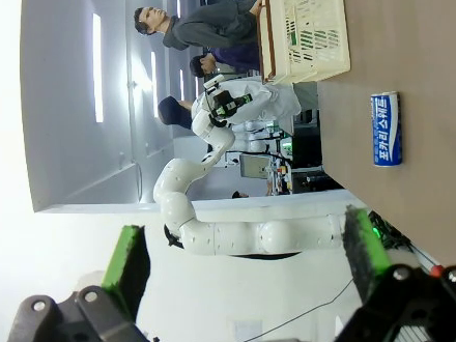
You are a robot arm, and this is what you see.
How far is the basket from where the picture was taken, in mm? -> 909 millimetres.
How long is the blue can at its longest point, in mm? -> 131 millimetres.
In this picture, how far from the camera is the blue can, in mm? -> 639 millimetres.
